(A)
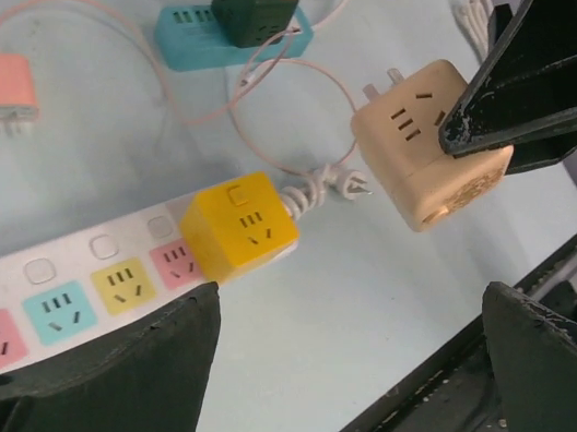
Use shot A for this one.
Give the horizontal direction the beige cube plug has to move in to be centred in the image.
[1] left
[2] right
1
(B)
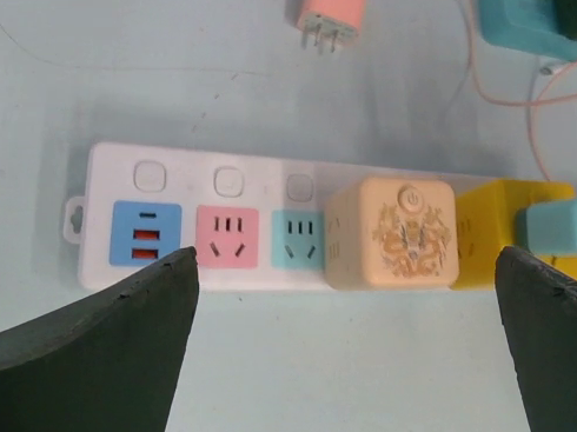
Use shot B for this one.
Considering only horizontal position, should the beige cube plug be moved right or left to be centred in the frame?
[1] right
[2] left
2
